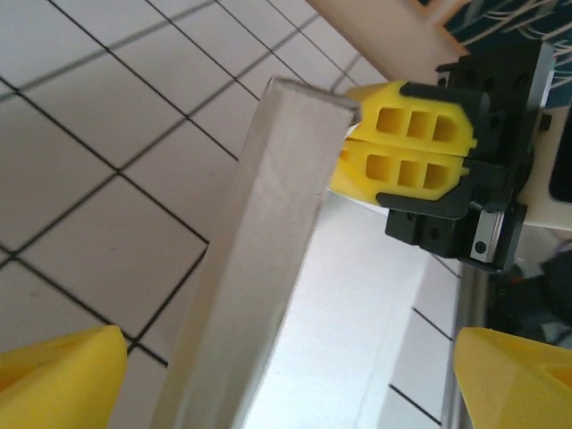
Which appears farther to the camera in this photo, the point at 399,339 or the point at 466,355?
the point at 399,339

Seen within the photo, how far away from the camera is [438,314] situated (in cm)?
43.2

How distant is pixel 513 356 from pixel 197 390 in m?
0.079

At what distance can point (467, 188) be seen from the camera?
148 millimetres

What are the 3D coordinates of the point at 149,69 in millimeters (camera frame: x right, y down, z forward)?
(-140, -153, 366)

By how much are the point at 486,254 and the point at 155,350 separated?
0.224m

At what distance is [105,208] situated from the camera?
0.281 m

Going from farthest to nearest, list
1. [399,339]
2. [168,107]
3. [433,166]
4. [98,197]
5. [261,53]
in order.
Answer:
[261,53] → [399,339] → [168,107] → [98,197] → [433,166]

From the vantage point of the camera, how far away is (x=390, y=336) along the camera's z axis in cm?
37.5

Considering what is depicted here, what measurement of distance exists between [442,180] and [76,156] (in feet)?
0.906

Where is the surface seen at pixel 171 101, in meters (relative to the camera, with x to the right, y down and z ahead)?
(-0.117, -0.118, 0.363)

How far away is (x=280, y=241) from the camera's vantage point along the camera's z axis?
0.099 meters

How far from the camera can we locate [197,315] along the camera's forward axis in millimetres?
98

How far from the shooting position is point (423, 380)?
1.219 feet

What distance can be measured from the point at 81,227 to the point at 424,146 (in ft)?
0.808

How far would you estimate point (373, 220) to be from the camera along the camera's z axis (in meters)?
0.447

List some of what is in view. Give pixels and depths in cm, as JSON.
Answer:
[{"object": "raised side wall", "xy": [259, 249], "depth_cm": 9.8}, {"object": "floor panel", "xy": [357, 313], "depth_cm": 36.8}]

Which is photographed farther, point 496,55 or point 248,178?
point 496,55
